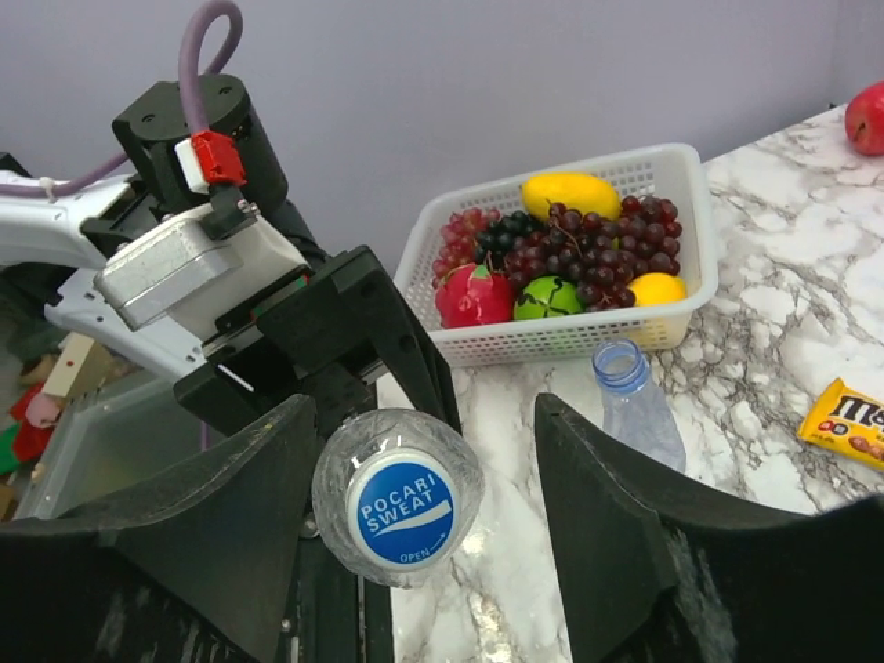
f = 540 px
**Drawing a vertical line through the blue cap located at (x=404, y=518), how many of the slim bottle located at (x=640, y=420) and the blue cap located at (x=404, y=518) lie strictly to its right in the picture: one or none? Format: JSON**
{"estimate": "one"}

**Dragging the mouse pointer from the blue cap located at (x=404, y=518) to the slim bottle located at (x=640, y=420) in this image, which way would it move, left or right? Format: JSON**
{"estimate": "right"}

